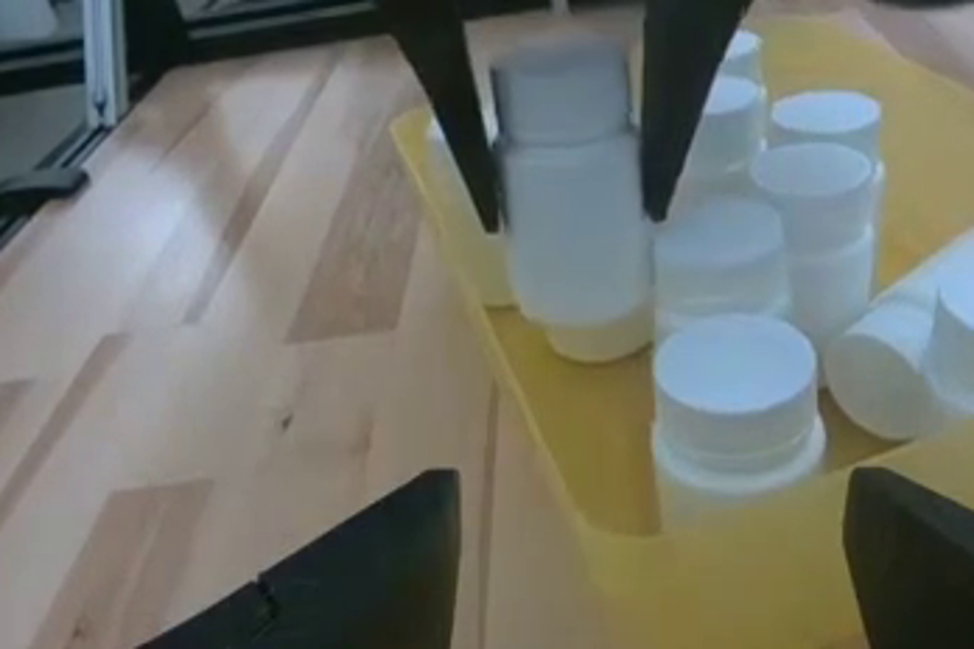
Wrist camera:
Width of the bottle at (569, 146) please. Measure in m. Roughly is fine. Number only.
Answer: 0.04
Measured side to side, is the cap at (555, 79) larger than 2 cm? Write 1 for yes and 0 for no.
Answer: 1
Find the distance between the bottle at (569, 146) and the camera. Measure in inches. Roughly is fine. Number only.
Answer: 9
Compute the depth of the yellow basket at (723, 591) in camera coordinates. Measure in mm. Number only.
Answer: 190
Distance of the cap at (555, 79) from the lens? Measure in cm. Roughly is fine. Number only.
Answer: 22
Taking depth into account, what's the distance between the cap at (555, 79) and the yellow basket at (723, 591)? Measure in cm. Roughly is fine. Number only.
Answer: 13
